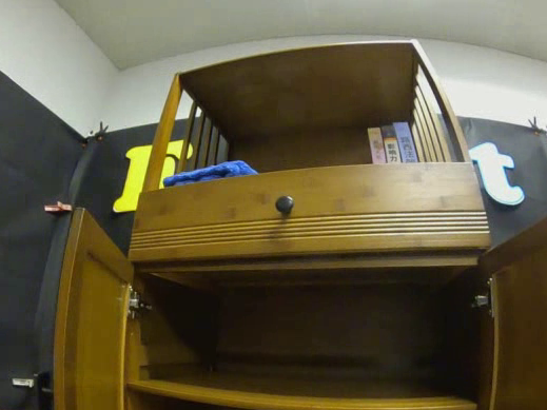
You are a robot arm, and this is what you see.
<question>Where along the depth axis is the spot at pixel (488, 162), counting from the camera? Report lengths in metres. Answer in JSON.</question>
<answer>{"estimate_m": 1.018}</answer>
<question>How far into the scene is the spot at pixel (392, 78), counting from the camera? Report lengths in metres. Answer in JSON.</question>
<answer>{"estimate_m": 0.790}</answer>
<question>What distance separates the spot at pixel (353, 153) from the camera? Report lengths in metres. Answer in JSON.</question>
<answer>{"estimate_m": 0.970}</answer>
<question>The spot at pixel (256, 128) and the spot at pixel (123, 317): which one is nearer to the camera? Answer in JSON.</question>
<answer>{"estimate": "spot at pixel (123, 317)"}</answer>
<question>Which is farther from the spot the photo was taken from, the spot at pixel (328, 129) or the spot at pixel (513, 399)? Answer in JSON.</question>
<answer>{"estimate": "spot at pixel (328, 129)"}</answer>
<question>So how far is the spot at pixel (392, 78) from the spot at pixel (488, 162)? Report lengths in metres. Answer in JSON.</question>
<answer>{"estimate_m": 0.526}</answer>
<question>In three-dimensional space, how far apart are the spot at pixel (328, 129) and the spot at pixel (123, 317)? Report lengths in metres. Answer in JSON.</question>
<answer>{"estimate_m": 0.839}</answer>
